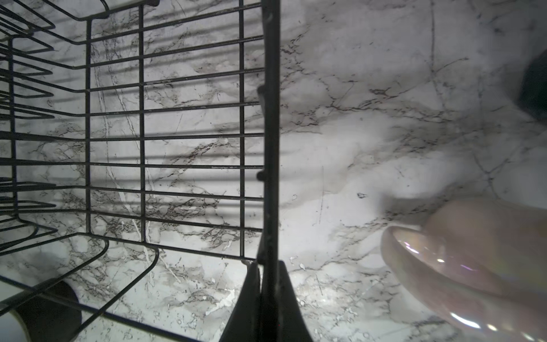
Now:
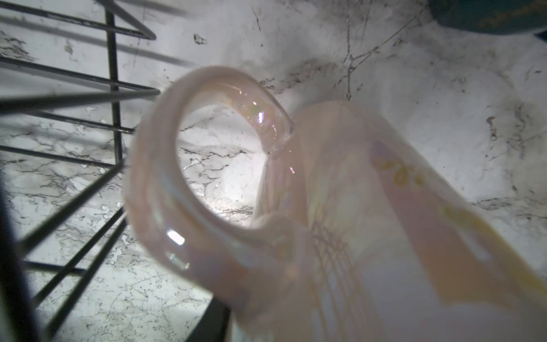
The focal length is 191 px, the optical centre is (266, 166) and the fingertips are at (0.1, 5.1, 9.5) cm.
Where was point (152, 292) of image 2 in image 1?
out of view
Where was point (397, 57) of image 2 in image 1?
[529, 160]
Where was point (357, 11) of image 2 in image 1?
[476, 143]
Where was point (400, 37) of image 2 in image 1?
[525, 146]
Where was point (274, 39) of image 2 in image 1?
[417, 179]
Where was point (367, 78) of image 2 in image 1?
[510, 181]
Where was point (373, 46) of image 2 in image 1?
[503, 159]
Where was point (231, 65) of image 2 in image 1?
[389, 204]
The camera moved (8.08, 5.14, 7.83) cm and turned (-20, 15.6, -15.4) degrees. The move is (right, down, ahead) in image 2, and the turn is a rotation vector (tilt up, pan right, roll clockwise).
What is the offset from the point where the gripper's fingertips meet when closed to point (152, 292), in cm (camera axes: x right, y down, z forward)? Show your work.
Match in image 1: out of view, so can't triangulate
Depth by eye ≈ 19.1 cm
Right of the camera ≈ -11.4 cm
Down from the camera ≈ 11.8 cm
From the fingertips = (right, down, depth) - fingertips = (-11.4, 11.8, 19.1) - (0.1, 5.1, 9.5) = (-11.5, 6.7, 9.6) cm
Between the fingers? no
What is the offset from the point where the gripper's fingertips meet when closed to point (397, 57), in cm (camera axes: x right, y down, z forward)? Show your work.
Match in image 1: (529, 160)
Lens distortion: small
With the camera's turn undone = (529, 160) rotated by (20, -15.6, 15.4) degrees = (422, 150)
Disparity in y = 150 - 57 = 93 px
Pixels from centre = 150 - 166 = -16 px
Depth = (focal length × move down - pixels from centre × move ahead) / disparity = (191 × 5.14 - (-16) × 7.83) / 93 = (981.74 - (-125.28)) / 93 = 1107.02 / 93 = 11.9 cm
Right of the camera ≈ 8.2 cm
Down from the camera ≈ -6.3 cm
From the fingertips = (right, down, depth) - fingertips = (8.2, -6.3, 11.9) - (0.1, 5.1, 9.5) = (8.1, -11.4, 2.4) cm
Between the fingers? no
